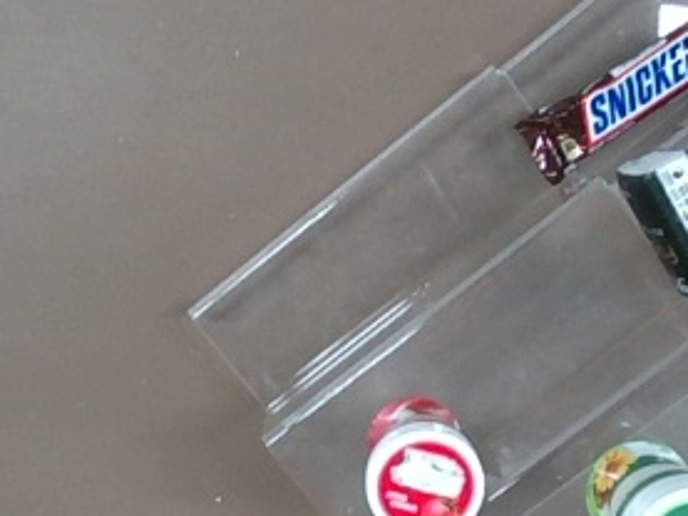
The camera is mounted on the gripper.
Need depth of point (x=624, y=437) from the camera. Answer in cm. Just the number.

53.3

Point (x=565, y=157) — depth (cm)? Just the number.

51.9

How far from the camera would you say point (x=262, y=425) is (cm)? Just the number.

59.1

Let me know the depth of point (x=187, y=202). Answer in cm. Just the number.

58.3

